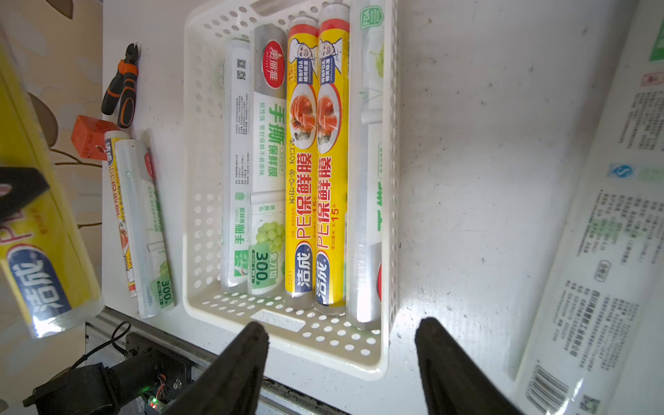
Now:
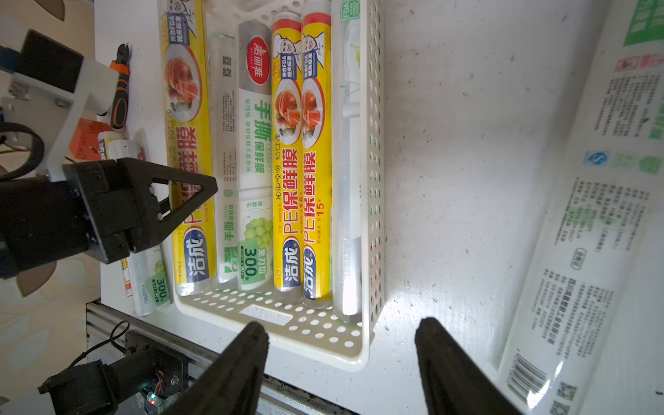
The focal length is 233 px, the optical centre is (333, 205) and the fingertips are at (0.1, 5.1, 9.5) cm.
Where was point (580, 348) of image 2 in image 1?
[604, 360]
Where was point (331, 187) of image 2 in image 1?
[347, 193]
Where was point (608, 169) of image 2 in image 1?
[634, 182]
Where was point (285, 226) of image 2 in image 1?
[298, 230]
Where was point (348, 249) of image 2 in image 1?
[364, 256]
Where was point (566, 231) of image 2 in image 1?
[589, 243]
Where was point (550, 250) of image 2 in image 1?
[572, 261]
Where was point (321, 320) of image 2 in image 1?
[335, 326]
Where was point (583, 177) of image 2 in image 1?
[607, 189]
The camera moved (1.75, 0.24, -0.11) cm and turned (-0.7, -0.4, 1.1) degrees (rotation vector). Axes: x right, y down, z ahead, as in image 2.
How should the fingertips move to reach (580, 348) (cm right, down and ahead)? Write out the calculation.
In image 1: (604, 360)
Lens distortion: small
Without the rotation = (604, 360) rotated by (0.7, 0.4, -1.1) degrees = (609, 352)
Disparity in x = 609 − 580 = 29 px
Pixels from centre = 609 − 333 = 276 px
Depth = (focal length × move right − pixels from centre × move ahead) / disparity = (233 × 1.75 − 276 × (-0.11)) / 29 = (407.75 − (-30.36)) / 29 = 438.11 / 29 = 15.1 cm
Right of the camera ≈ 16.1 cm
Down from the camera ≈ 8.7 cm
From the fingertips = (right, down, depth) − fingertips = (16.1, 8.7, 15.1) − (0.1, 5.1, 9.5) = (16.0, 3.6, 5.6) cm
Between the fingers? no
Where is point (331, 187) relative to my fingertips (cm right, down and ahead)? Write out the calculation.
In image 1: (347, 193)
Lens distortion: small
Without the rotation = (347, 193) rotated by (0.7, 0.4, -1.1) degrees = (348, 190)
Disparity in x = 348 − 331 = 17 px
Pixels from centre = 348 − 333 = 15 px
Depth = (focal length × move right − pixels from centre × move ahead) / disparity = (233 × 1.75 − 15 × (-0.11)) / 17 = (407.75 − (-1.65)) / 17 = 409.4 / 17 = 24.1 cm
Right of the camera ≈ -0.2 cm
Down from the camera ≈ -1.7 cm
From the fingertips = (right, down, depth) − fingertips = (-0.2, -1.7, 24.1) − (0.1, 5.1, 9.5) = (-0.3, -6.8, 14.6) cm
Between the fingers? no
